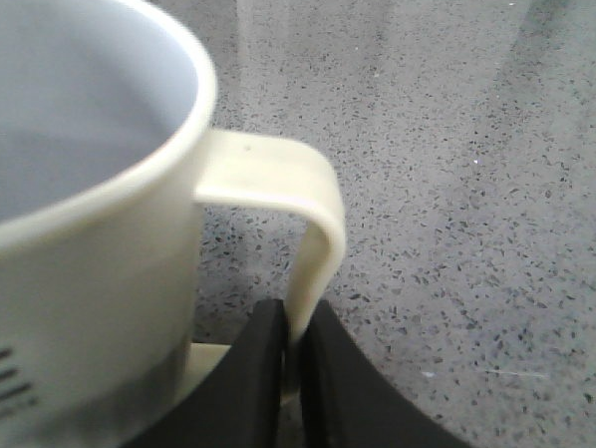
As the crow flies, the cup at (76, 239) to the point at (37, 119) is 6.8 centimeters.
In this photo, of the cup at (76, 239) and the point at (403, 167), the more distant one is the point at (403, 167).
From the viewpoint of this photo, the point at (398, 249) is 18.5 centimeters away.
